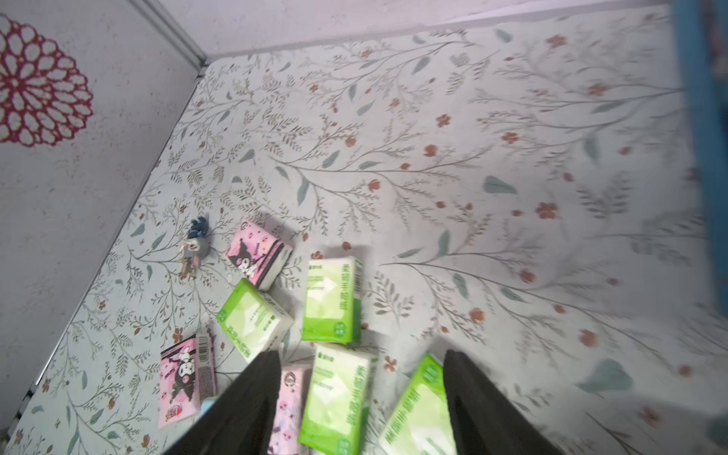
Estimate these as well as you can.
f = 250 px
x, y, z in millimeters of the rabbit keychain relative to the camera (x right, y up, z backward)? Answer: [-219, -30, -338]
